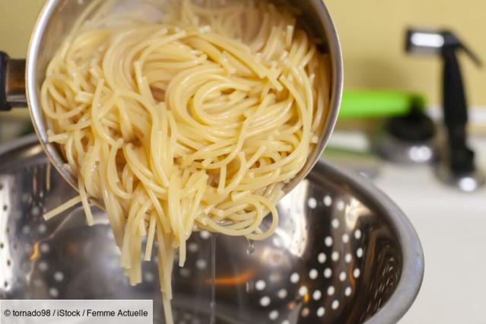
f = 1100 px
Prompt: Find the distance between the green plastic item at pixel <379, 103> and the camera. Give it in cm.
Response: 144.5 centimetres

